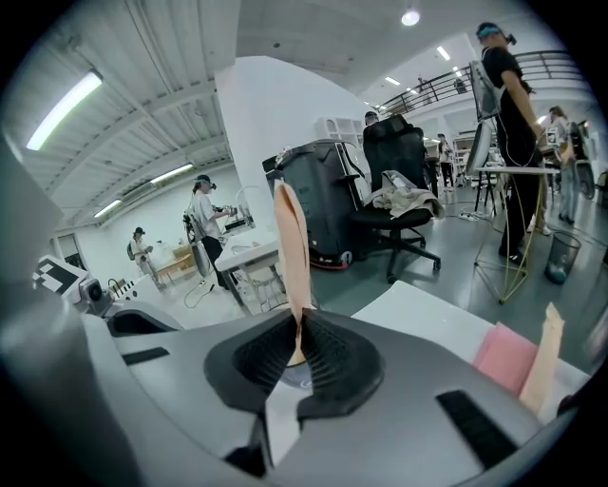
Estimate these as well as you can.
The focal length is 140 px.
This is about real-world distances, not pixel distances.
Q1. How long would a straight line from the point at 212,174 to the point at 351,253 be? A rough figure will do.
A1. The distance is about 433 cm.

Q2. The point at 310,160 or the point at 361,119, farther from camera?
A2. The farther one is the point at 361,119.

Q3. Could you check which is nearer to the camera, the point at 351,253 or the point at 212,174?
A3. The point at 351,253 is closer to the camera.

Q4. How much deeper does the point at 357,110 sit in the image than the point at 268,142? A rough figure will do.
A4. I'd say 55 cm.

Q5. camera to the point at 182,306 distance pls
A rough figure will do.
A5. Roughly 177 cm from the viewpoint.

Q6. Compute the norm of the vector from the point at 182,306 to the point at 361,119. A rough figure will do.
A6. Around 493 cm.

